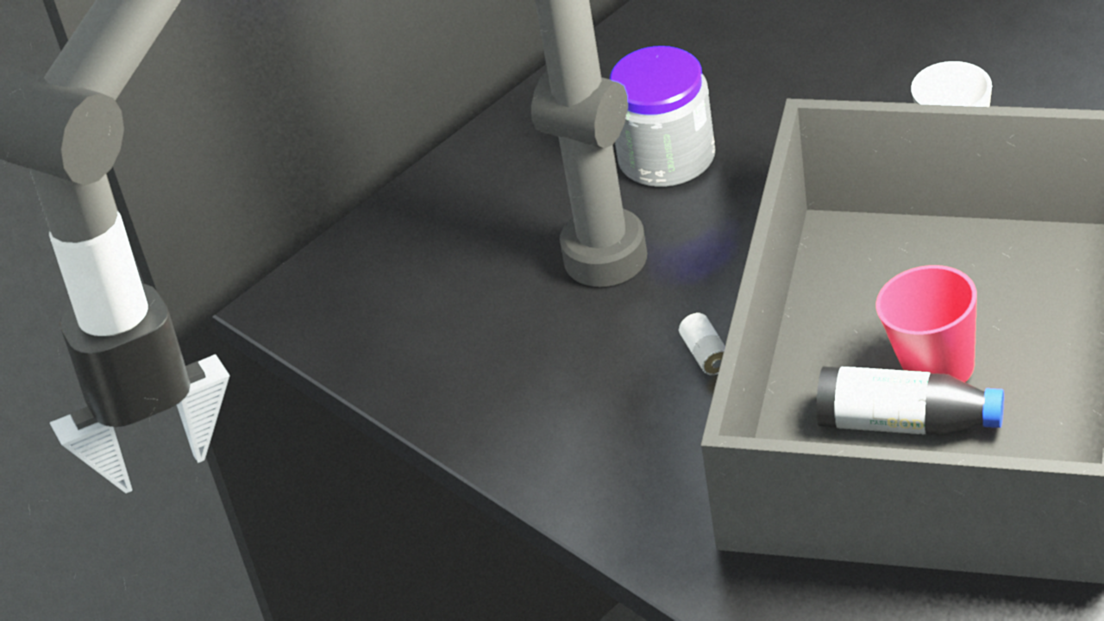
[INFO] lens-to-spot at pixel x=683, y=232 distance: 2.12 m
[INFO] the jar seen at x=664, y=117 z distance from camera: 2.11 m
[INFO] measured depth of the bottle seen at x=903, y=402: 1.88 m
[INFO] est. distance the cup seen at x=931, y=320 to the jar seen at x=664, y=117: 0.32 m
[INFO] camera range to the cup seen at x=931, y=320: 1.95 m
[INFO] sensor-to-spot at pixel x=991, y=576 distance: 1.80 m
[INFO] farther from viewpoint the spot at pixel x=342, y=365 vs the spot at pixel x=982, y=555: The spot at pixel x=342, y=365
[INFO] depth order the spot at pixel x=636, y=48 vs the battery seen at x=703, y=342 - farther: The spot at pixel x=636, y=48
